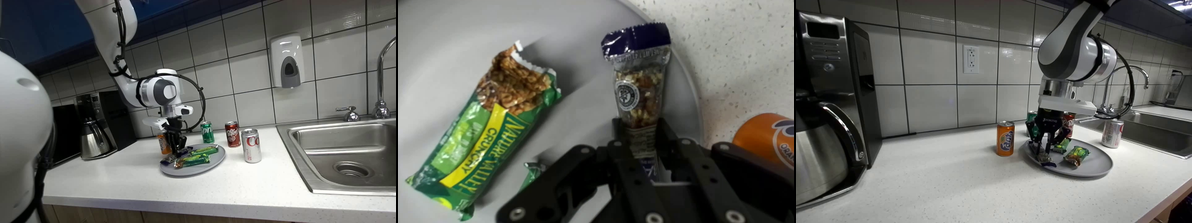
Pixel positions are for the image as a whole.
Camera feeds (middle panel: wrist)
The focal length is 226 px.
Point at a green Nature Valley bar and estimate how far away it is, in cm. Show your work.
Location: (488, 136)
Edge pixels: (461, 111), (514, 151)
Size in pixels = √((514 - 461)² + (151 - 111)²) = 66 px
True size ≈ 4.1 cm
Distance = focal length × true size / size in pixels = 226 × 4.1 / 66 = 14.0 cm
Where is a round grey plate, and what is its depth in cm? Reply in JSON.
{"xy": [577, 111], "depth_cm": 17.2}
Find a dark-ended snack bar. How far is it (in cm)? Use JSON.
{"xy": [639, 96], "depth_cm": 14.2}
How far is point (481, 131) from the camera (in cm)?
14.0
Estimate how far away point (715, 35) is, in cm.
17.1
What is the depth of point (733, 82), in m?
0.18
